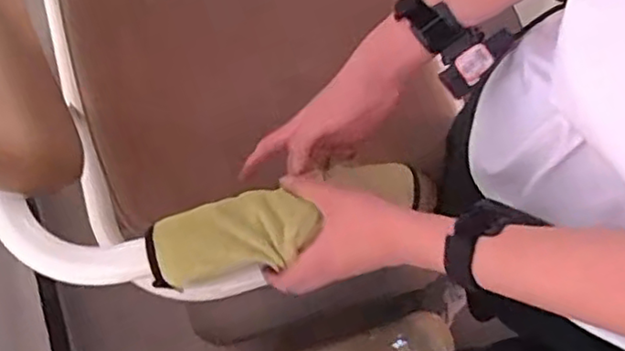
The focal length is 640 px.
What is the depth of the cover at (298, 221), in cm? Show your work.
Endpoints: (150, 263), (429, 186)
Physical size ≈ 26.6 cm
Size in the image = √((429 − 150)² + (263 − 186)²) = 289 px
Distance from the camera = focal length × physical size / size in the image = 640 × 26.6 / 289 = 58.9 cm
